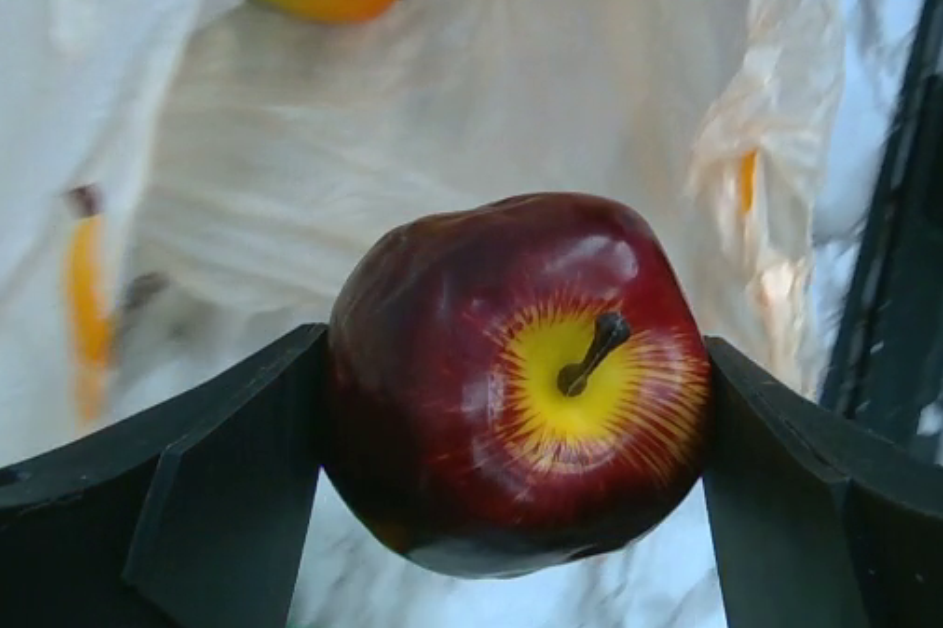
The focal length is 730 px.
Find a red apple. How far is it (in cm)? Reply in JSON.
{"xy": [519, 409], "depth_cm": 11.1}
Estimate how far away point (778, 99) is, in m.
0.221
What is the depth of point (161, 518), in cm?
3.4
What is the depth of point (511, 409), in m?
0.110
